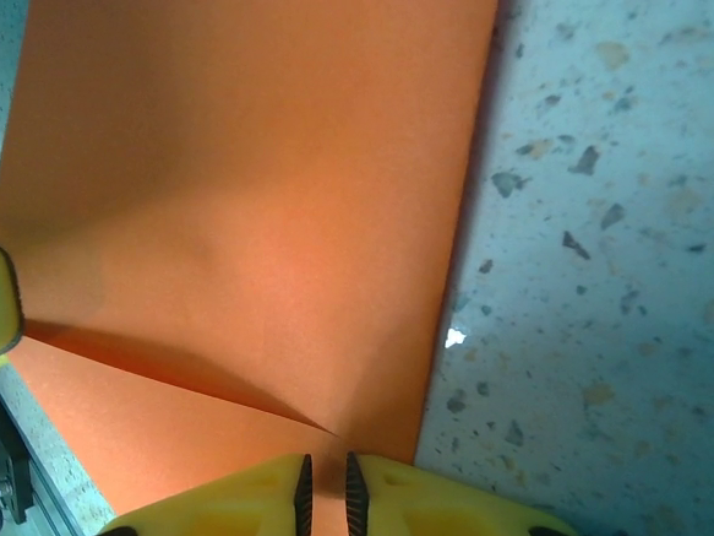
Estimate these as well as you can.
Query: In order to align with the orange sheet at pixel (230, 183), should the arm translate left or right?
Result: Left
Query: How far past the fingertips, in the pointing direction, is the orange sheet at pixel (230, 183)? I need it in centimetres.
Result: About 2.4 centimetres
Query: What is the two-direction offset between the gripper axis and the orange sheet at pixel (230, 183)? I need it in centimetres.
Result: 1.9 centimetres left; 5.1 centimetres up
